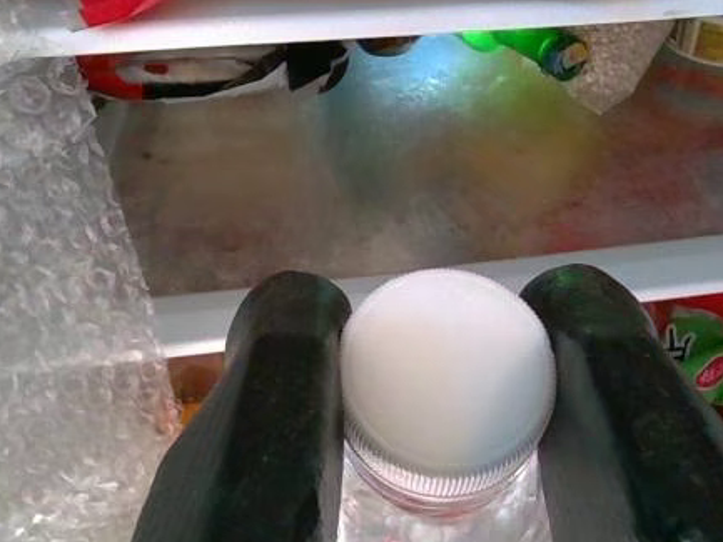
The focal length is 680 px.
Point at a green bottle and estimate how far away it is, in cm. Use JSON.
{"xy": [558, 52], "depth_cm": 45.0}
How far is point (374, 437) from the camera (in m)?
0.081
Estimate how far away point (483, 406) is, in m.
0.082
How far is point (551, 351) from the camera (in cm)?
8.7
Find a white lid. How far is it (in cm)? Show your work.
Position in the image: (446, 359)
Edges: (447, 271), (447, 497)
Size in pixels = 497 − 271 = 226 px
Actual size ≈ 2.9 cm
Distance from the camera = focal length × actual size / size in pixels = 680 × 2.9 / 226 = 8.7 cm
